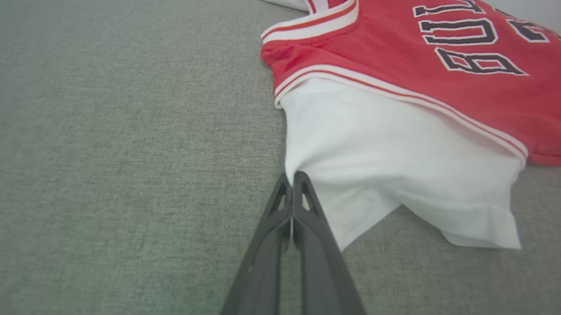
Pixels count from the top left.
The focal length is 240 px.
Question: How far into the scene is the white sleeve at (394, 172), counting from the camera, in mm? A rough figure will do. Just the number.
Answer: 122

Question: Which of these is closer to the viewer: the garment at (469, 97) or point (175, 169)?
Answer: point (175, 169)

Question: If you stretched a string from the white sleeve at (394, 172) straight to the grey cushion at (95, 157), how long would it be, in mm? A rough figure will do. Just the number.
Answer: 161

Question: So how far away from us is the grey cushion at (95, 157) in this picture, in mm? A rough figure will do. Just the number.
Answer: 134

Question: Give an estimate of the distance between point (404, 297) and the garment at (469, 97). Use mm. A rough figure will do. Just the number.
Answer: 147

